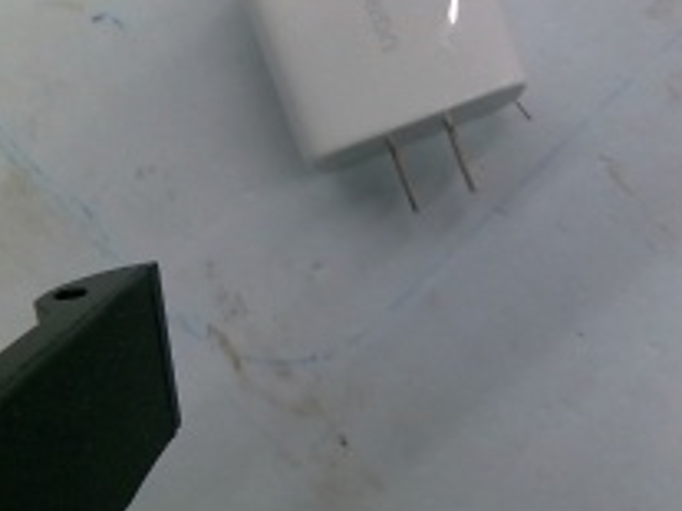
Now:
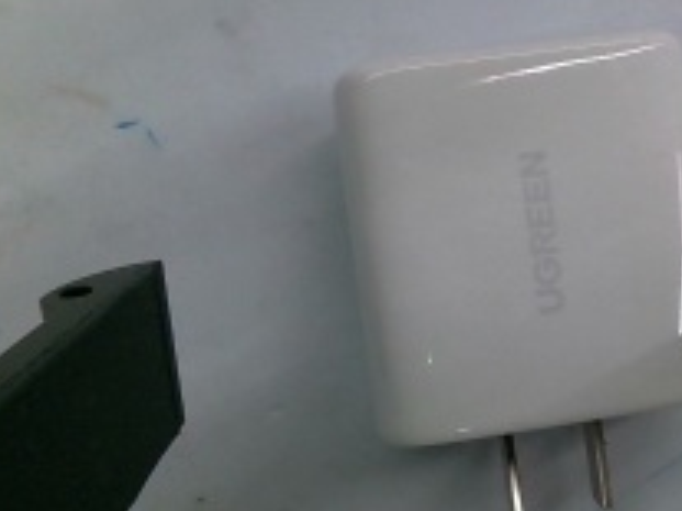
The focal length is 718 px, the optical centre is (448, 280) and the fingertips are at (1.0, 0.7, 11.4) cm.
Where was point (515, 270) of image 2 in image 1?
[361, 27]
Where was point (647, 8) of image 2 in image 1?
out of view
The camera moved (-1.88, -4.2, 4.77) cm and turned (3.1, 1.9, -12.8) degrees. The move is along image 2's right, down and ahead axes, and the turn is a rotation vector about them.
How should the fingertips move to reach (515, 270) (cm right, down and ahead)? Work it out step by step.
In image 1: (361, 27)
Lens distortion: small
Corrected for the turn = (361, 27) rotated by (-3.1, -1.9, 12.8) degrees = (392, 54)
Disparity in y = 54 - 270 = -216 px
Pixels from centre = 54 - 280 = -226 px
Depth = (focal length · move down - pixels from centre · move ahead) / disparity = (718 · (-4.2) - (-226) · 4.77) / (-216) = (-3015.6 - (-1078.02)) / (-216) = -1937.58 / (-216) = 9.0 cm
Right of the camera = (x - centre x) · depth / focal length = (515 - 448) · 9.0 / 718 = 0.8 cm
Down from the camera = (y - centre y) · depth / focal length = (270 - 280) · 9.0 / 718 = -0.1 cm
Offset = (right, down, depth) - fingertips = (0.8, -0.1, 9.0) - (1.0, 0.7, 11.4) = (-0.2, -0.8, -2.4) cm
Between the fingers? maybe
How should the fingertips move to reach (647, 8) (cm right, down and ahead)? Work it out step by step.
In image 1: out of view, so can't triangulate
Estimated depth ≈ 11.9 cm
Right of the camera = (x - centre x) · depth / focal length = (647 - 448) · 11.9 / 718 = 3.3 cm
Down from the camera = (y - centre y) · depth / focal length = (8 - 280) · 11.9 / 718 = -4.5 cm
Offset = (right, down, depth) - fingertips = (3.3, -4.5, 11.9) - (1.0, 0.7, 11.4) = (2.3, -5.2, 0.5) cm
Between the fingers? no
